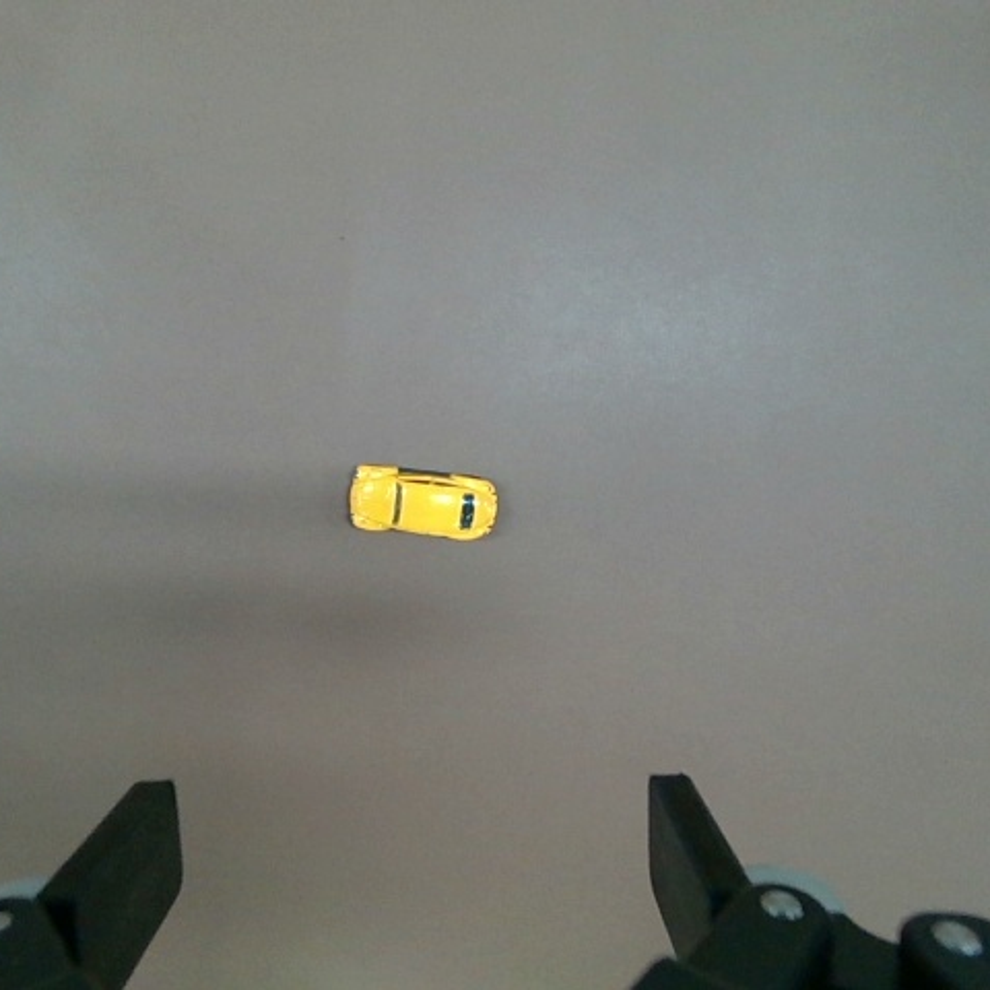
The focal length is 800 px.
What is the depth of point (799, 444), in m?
0.58
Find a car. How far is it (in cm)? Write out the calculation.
Pixel: (430, 504)
Endpoints: (349, 495), (496, 510)
Size in pixels = sqrt((496 - 349)**2 + (510 - 495)**2) = 148 px
Physical size ~ 10.4 cm
Distance = focal length * physical size / size in pixels = 800 * 10.4 / 148 = 56.2 cm
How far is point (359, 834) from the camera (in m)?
0.63
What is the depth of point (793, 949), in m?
0.10
